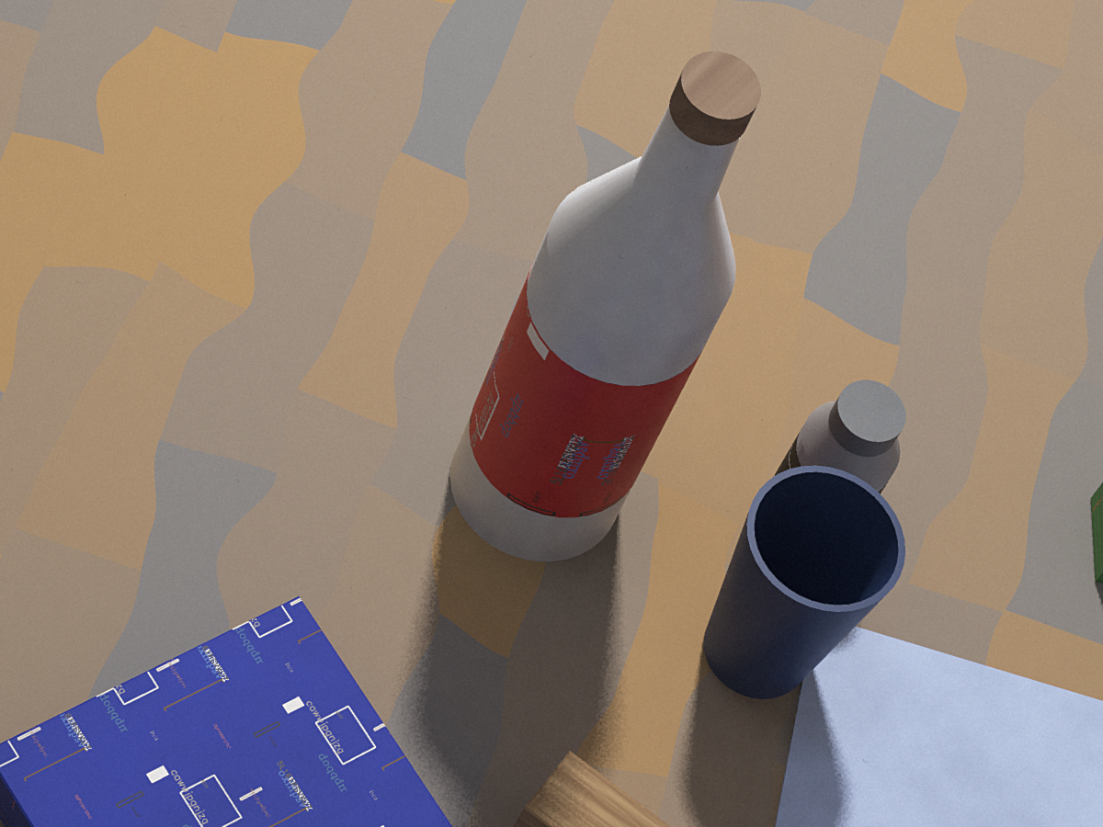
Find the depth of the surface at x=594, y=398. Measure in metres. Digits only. 1.37
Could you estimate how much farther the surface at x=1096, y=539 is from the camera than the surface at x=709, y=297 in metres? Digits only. 0.22
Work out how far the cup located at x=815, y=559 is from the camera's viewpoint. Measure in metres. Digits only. 1.45
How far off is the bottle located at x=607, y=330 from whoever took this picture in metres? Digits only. 1.33
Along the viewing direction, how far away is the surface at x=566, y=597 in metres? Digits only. 1.48
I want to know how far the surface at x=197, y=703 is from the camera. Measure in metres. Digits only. 1.38
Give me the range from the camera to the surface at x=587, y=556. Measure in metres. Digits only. 1.49
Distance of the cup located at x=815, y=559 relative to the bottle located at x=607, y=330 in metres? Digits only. 0.18
